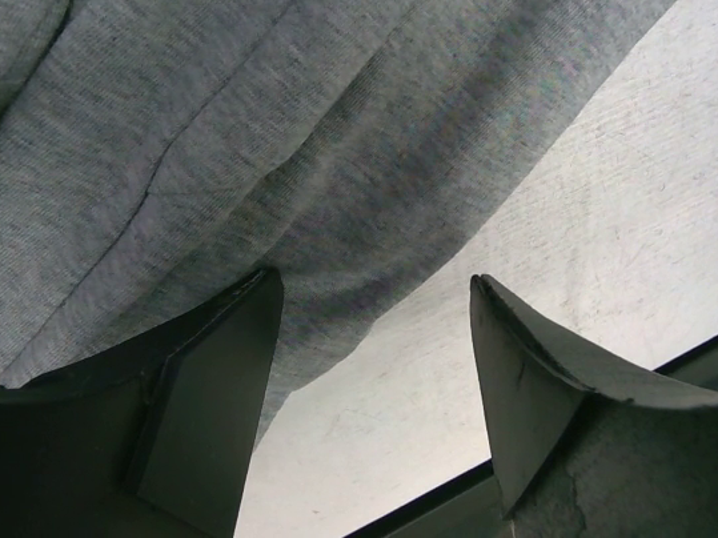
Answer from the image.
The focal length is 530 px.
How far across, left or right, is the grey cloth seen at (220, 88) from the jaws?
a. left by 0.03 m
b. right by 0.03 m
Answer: a
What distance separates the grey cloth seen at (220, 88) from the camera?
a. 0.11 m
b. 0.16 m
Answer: a
